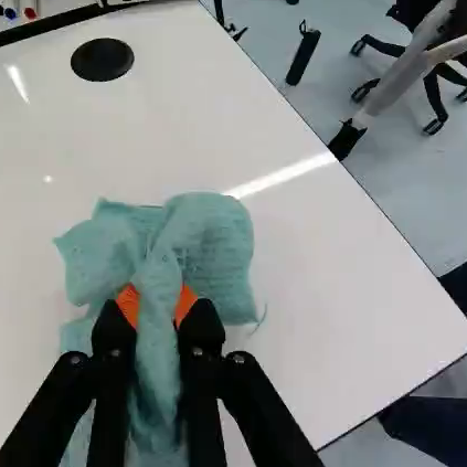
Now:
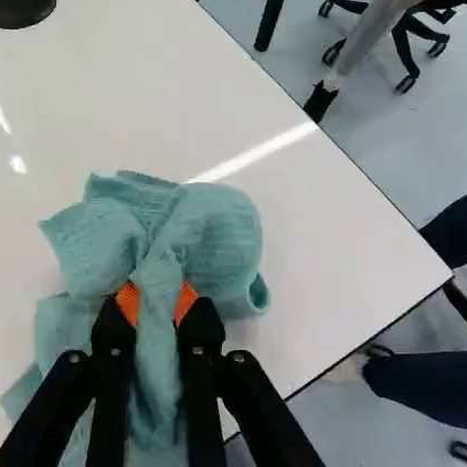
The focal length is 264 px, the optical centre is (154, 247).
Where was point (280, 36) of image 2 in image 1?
[312, 73]
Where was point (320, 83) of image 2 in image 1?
[349, 121]
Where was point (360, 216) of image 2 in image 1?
[403, 280]
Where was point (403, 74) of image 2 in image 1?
[431, 117]
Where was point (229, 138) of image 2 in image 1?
[286, 198]
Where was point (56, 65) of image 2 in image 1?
[134, 118]
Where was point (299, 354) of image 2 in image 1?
[346, 402]
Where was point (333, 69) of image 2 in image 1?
[363, 108]
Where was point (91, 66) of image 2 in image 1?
[164, 121]
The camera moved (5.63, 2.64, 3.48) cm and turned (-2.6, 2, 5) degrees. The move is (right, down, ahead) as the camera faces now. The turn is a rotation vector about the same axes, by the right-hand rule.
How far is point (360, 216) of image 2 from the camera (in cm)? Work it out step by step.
Match in image 1: (403, 280)
Lens distortion: small
With the camera's turn undone = (403, 280) rotated by (2.6, -2, -5) degrees = (387, 246)
Disparity in y = 246 − 216 = 30 px
Pixels from centre = 246 − 247 = -1 px
Depth = (focal length × move down − pixels from centre × move ahead) / disparity = (264 × 2.64 − (-1) × 3.48) / 30 = (696.96 − (-3.48)) / 30 = 700.44 / 30 = 23.3 cm
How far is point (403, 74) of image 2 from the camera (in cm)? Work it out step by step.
Match in image 1: (431, 117)
Lens distortion: too large to triangulate
Depth by eye ≈ 134.6 cm
